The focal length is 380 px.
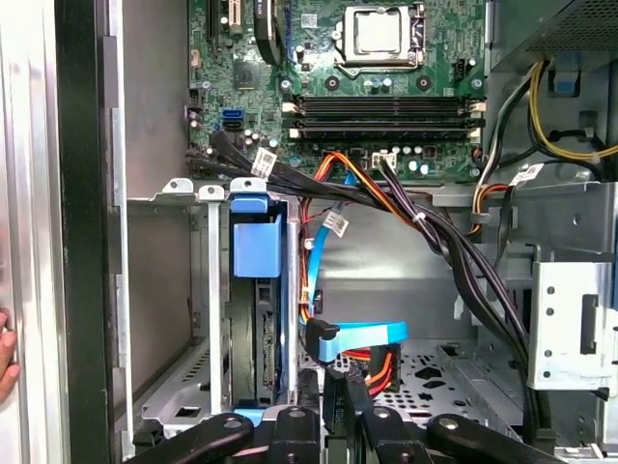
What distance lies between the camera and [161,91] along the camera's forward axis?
264mm

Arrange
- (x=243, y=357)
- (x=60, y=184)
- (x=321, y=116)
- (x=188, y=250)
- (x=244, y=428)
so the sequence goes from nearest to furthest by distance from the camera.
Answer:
(x=244, y=428), (x=60, y=184), (x=243, y=357), (x=321, y=116), (x=188, y=250)

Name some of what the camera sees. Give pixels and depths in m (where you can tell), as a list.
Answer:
- disk (259,320): 0.192 m
- cage (208,291)

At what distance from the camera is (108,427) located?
0.176 metres

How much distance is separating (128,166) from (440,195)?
0.241 metres

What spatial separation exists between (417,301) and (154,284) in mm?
220

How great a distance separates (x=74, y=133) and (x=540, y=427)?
0.268 metres

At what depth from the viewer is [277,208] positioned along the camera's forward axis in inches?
7.68

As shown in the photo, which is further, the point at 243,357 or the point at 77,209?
the point at 243,357

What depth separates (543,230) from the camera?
0.751 ft

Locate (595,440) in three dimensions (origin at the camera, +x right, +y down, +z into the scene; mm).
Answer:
(140, 100, 185)

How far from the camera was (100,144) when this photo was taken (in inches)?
6.62

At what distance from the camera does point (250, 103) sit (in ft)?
1.042

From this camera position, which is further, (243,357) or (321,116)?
(321,116)

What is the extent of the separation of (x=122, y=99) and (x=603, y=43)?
318 mm

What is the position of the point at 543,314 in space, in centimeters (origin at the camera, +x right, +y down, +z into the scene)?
(10.9, 3.6, 17.6)

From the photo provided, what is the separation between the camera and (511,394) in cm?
25.6

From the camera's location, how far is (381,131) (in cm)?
29.4
